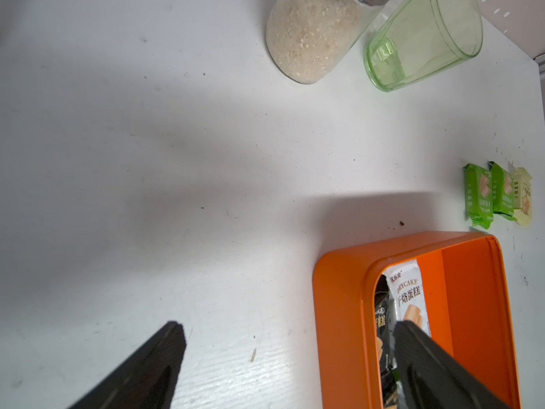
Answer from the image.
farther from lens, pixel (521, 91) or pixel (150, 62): pixel (521, 91)
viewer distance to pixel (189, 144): 0.155 m
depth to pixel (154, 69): 0.150 m
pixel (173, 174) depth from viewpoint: 0.150 m
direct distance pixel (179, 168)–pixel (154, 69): 0.061 m
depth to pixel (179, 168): 0.152 m
